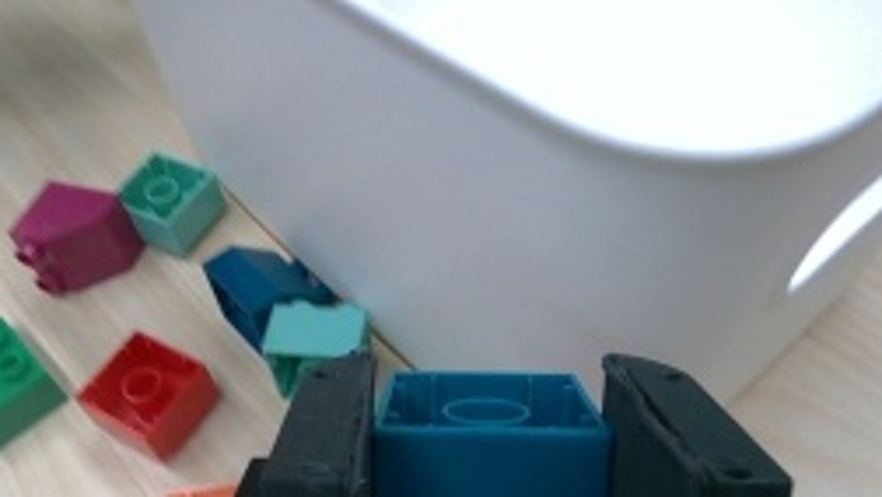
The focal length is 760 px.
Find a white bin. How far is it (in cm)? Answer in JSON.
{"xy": [586, 148], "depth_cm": 12.4}
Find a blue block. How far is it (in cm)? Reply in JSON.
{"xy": [488, 439], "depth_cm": 9.2}
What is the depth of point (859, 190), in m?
0.152
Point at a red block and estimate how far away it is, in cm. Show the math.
Pixel: (148, 397)
Edge pixels: (109, 360), (194, 428)
Span in pixels = √((194 - 109)² + (428 - 360)²) = 109 px
Real span ≈ 3.7 cm
Depth = focal length · real span / span in pixels = 760 · 3.7 / 109 = 25.8 cm
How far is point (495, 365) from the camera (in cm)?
21.3
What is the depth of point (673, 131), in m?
0.327
